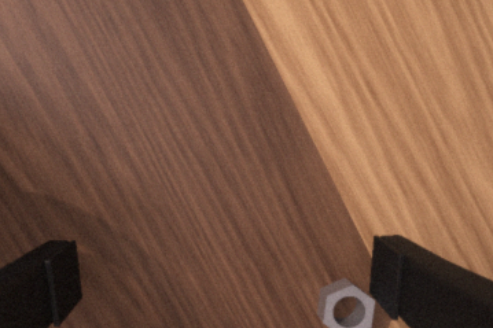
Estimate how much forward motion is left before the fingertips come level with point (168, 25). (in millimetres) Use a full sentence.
Moving straight along its axis, the tool tip reaches the level of point (168, 25) after 16 mm.
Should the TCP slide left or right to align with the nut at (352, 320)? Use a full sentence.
With the gripper as reference, the nut at (352, 320) sits to the right.
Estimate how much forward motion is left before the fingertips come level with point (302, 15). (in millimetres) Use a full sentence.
Depth-wise, along the approach, point (302, 15) lies in front of the fingers by 16 mm.
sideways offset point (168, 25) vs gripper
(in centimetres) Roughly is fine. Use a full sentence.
The side offset from the fingertips to point (168, 25) works out to 2 cm to the left.
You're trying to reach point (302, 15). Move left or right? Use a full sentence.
For alignment with point (302, 15), the direction of travel is right.
